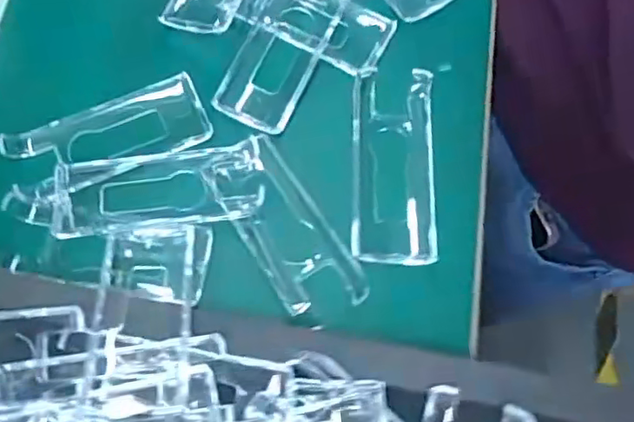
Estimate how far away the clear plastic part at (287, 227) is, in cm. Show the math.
Opposite edges: (247, 138), (352, 306)
Actual span ≈ 10.4 cm
Span in the image = √((352 - 247)² + (306 - 138)²) = 198 px
Focal length ≈ 610 px
Depth = focal length · actual span / span in the image = 610 · 10.4 / 198 = 32.0 cm
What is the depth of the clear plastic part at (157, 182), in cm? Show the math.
Opposite edges: (53, 207), (263, 176)
Actual span ≈ 11.4 cm
Span in the image = √((263 - 53)² + (207 - 176)²) = 212 px
Depth = focal length · actual span / span in the image = 610 · 11.4 / 212 = 32.8 cm
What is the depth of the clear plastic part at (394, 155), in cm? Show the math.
Opposite edges: (412, 70), (412, 267)
Actual span ≈ 10.8 cm
Span in the image = 267 - 70 = 197 px
Depth = focal length · actual span / span in the image = 610 · 10.8 / 197 = 33.4 cm
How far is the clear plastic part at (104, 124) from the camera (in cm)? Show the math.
Opposite edges: (2, 156), (195, 91)
Actual span ≈ 11.4 cm
Span in the image = √((195 - 2)² + (156 - 91)²) = 204 px
Depth = focal length · actual span / span in the image = 610 · 11.4 / 204 = 34.1 cm
